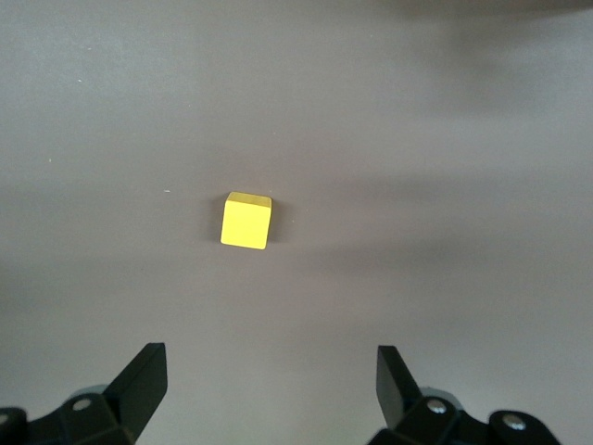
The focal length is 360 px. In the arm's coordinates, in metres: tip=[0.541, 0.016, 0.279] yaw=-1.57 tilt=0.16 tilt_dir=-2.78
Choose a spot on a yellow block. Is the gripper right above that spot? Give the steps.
Yellow block: at (247, 221)
Going straight down, the gripper lands at: (273, 211)
Gap right in the picture ≈ -0.027 m
Gap up in the picture ≈ 0.002 m
Picture right, in the arm's axes = (cos(yaw), sin(yaw)) = (cos(-1.57), sin(-1.57)) = (0.001, -1.000)
Picture up, in the arm's axes = (-sin(yaw), cos(yaw)) = (1.000, 0.001)
Move = gap right × picture right + gap up × picture up = -0.027 × (0.001, -1.000) + 0.002 × (1.000, 0.001) = (0.002, 0.027) m
Target = tip + move = (0.541, 0.016) + (0.002, 0.027) = (0.543, 0.043) m
Length of the move = √(0.002² + 0.027²) = 0.027 m
Lined up (within 0.02 m)? 0.027 ≥ 0.02, so no
